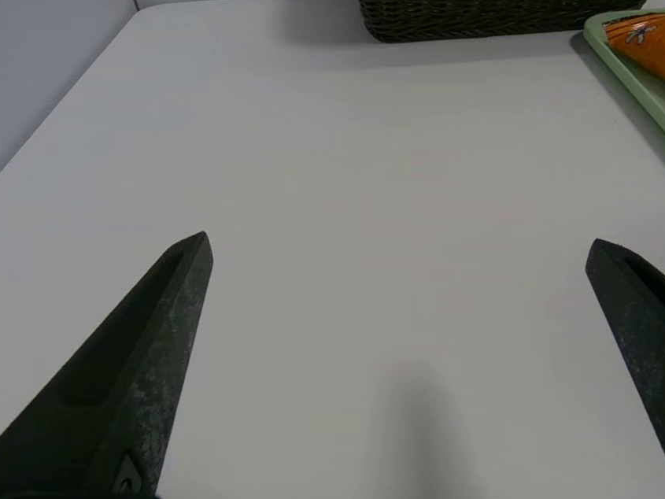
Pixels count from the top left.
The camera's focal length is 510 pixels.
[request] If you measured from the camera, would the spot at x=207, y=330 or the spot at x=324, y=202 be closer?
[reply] the spot at x=207, y=330
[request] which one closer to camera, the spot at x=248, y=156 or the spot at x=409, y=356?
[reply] the spot at x=409, y=356
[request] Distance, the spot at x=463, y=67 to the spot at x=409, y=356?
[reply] 275 mm
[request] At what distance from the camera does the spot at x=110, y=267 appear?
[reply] 268 mm
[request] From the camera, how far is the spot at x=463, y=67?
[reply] 395 mm
